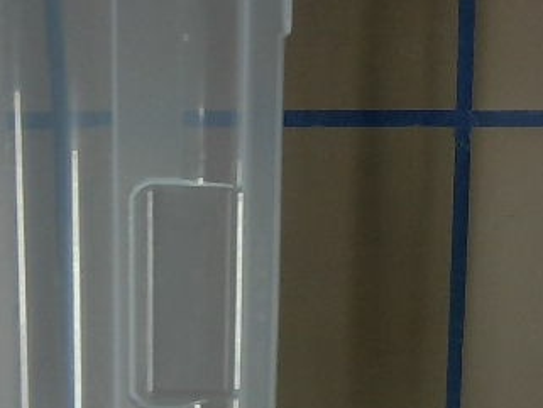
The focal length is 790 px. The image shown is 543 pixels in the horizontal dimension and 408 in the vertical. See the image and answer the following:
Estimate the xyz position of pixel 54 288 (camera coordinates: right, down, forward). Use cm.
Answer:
(-12.8, 5.1, 48.0)

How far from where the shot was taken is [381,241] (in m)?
0.481

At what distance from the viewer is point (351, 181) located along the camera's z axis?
47.5 cm

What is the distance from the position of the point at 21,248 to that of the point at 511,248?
0.297 metres

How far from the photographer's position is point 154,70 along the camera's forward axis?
0.463 m

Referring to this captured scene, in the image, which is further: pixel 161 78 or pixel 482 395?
pixel 482 395

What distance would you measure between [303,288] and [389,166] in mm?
92

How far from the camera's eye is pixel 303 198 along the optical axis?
0.476 meters

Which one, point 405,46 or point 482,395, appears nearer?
point 405,46

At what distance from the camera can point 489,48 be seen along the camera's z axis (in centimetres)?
46.5

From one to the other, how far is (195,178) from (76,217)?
2.86 inches

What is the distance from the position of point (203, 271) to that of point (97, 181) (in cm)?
8.1

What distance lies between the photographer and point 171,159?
471 mm

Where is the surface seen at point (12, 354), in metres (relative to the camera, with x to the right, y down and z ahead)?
(-0.155, 0.091, 0.486)

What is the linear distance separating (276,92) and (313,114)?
2.5cm

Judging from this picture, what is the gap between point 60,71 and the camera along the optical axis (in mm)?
462

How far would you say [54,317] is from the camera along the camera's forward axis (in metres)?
0.483

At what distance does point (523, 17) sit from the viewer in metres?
0.462

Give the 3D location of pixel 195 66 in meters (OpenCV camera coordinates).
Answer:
(-0.043, -0.079, 0.464)

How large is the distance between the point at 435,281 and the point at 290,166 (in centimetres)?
11.6

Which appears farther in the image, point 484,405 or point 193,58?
point 484,405
